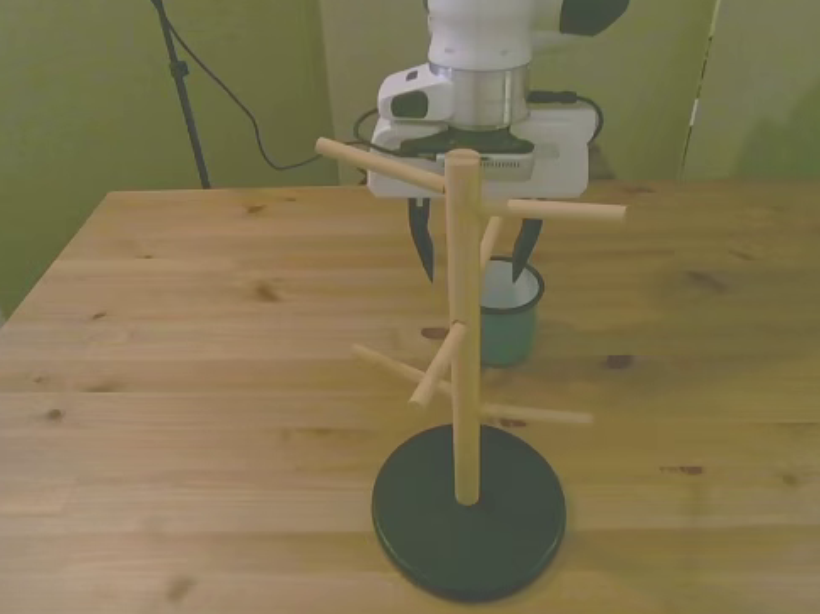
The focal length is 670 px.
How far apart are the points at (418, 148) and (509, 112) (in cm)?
8.8
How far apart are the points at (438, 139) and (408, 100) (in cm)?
5.1
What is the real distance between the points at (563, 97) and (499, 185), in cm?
9.4
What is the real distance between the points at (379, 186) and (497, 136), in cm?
11.7
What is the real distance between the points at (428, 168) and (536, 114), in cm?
10.5
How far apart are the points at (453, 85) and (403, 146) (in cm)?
7.9
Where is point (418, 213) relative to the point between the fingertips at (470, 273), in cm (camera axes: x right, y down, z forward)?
-5.4, -5.8, -4.2
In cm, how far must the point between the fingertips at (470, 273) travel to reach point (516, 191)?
10.7
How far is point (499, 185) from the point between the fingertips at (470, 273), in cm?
10.9
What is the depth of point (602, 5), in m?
0.564
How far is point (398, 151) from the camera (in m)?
0.592
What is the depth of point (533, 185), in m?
0.598
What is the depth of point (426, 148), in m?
0.589
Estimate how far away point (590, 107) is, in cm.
57.6
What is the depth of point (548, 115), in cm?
57.1
